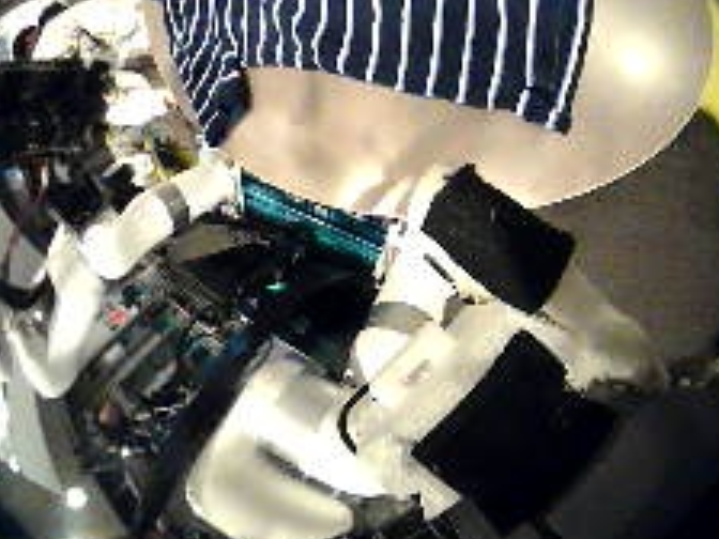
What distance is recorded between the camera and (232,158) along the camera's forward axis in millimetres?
341

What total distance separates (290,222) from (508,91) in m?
0.435

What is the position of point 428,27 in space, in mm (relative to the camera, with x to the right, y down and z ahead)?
(64, -202, 137)

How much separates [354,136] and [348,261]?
0.276 m

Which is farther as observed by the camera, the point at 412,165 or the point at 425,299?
the point at 425,299

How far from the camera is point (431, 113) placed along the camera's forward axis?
0.197 m

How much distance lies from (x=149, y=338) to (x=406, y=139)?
237.90 inches

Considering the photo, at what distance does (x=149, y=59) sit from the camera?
44.0 centimetres

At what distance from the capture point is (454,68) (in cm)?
15.5

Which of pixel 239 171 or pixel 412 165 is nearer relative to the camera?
pixel 412 165

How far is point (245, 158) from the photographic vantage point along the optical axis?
1.086 feet

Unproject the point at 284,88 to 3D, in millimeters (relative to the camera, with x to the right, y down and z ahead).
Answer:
(-91, -216, 231)

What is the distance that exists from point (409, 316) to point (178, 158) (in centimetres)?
185.4

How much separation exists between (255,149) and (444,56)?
28.4 centimetres

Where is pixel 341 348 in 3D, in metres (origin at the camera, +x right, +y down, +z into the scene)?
(-0.028, 0.129, 0.393)

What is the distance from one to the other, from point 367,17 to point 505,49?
12.9 centimetres

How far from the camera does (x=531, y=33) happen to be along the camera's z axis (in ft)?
0.356

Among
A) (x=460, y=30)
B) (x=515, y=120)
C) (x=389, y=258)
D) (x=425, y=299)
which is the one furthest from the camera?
(x=389, y=258)

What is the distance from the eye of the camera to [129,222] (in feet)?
0.966

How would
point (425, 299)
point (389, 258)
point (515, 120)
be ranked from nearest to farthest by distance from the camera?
1. point (515, 120)
2. point (425, 299)
3. point (389, 258)

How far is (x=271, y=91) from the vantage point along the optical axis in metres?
0.239

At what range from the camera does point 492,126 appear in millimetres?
182

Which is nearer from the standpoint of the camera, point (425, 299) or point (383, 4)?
point (383, 4)
